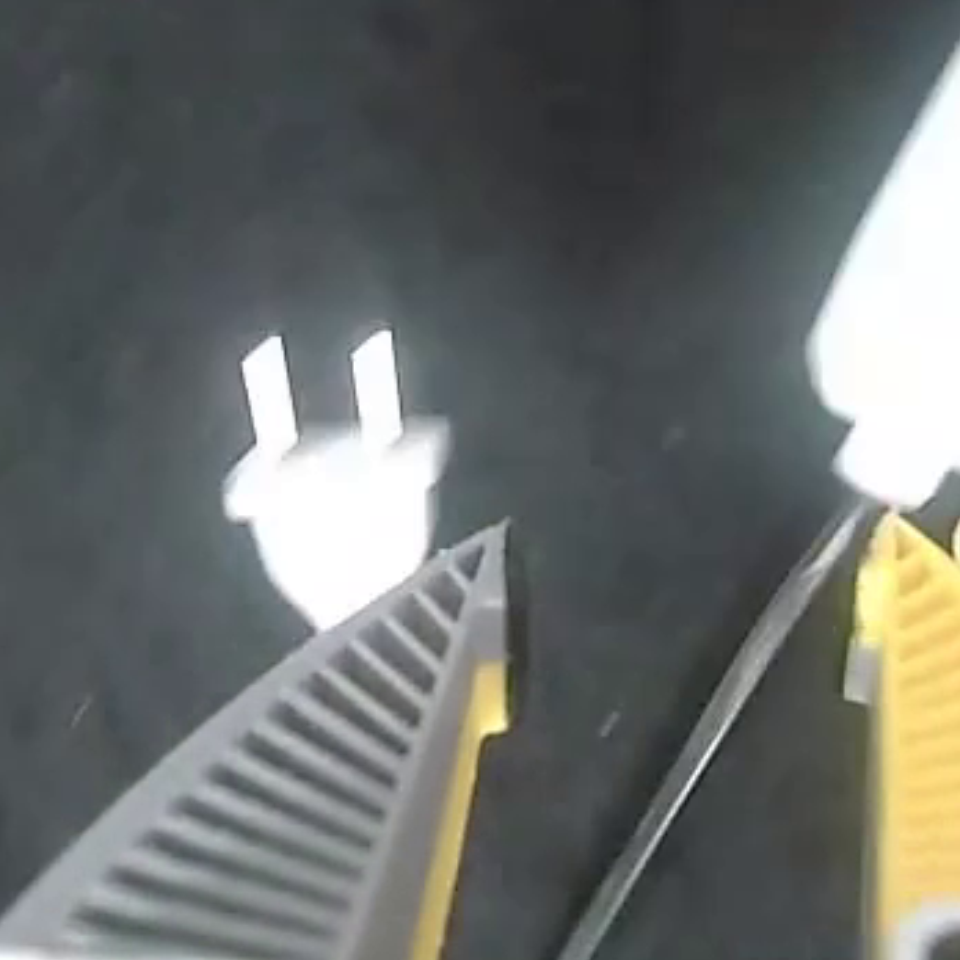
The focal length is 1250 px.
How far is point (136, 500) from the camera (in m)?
0.166
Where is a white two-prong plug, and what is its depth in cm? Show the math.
Position in the image: (332, 503)
Endpoints: (242, 462), (433, 491)
Size in the image = √((433 - 242)² + (491 - 462)²) = 193 px
Actual size ≈ 2.5 cm
Depth = focal length · actual size / size in the image = 1250 · 2.5 / 193 = 16.2 cm
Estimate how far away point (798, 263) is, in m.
0.158
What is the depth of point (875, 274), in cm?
15.7
